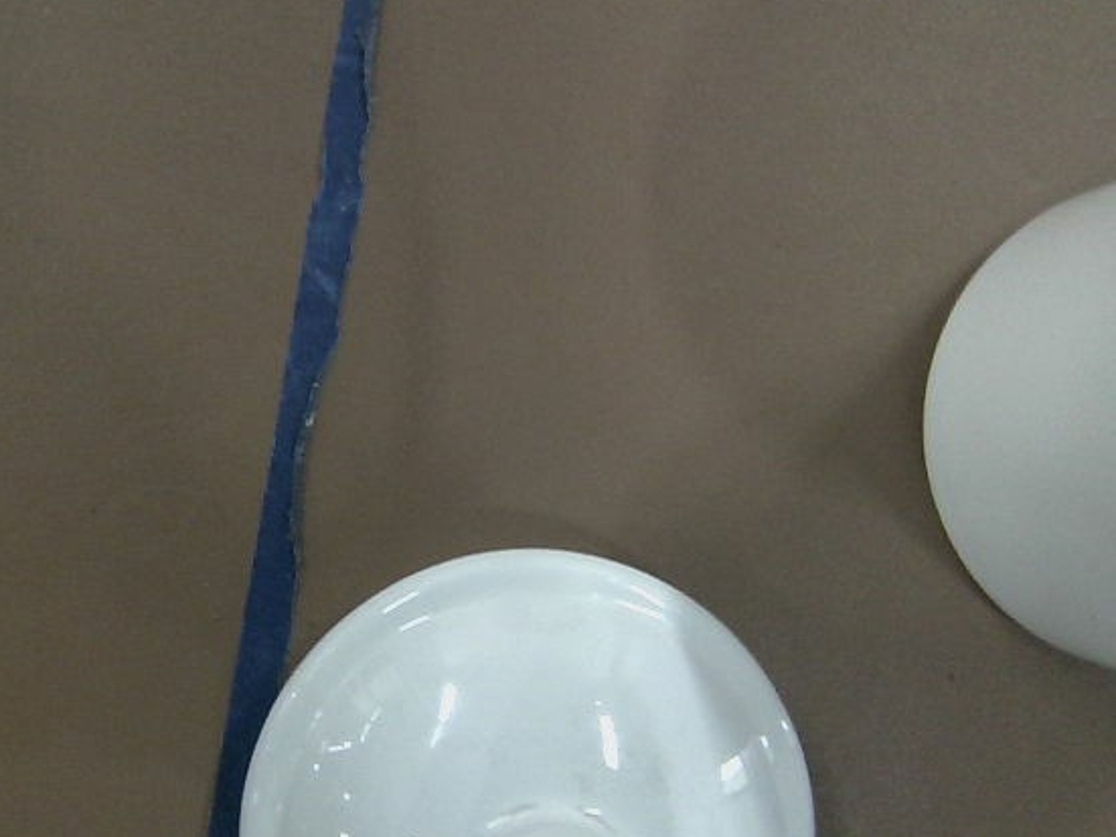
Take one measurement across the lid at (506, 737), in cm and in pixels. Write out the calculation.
Actual size ≈ 9.8 cm
Edge pixels: (262, 737), (796, 737)
Size in the image = 796 − 262 = 534 px
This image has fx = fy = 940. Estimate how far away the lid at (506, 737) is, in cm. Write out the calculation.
Depth = focal length × actual size / size in the image = 940 × 9.8 / 534 = 17.3 cm
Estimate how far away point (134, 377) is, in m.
0.183
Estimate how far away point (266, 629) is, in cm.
18.4
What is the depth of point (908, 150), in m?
0.189
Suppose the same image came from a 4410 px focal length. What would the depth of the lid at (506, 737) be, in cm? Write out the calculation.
Depth = focal length × actual size / size in the image = 4410 × 9.8 / 534 = 80.9 cm
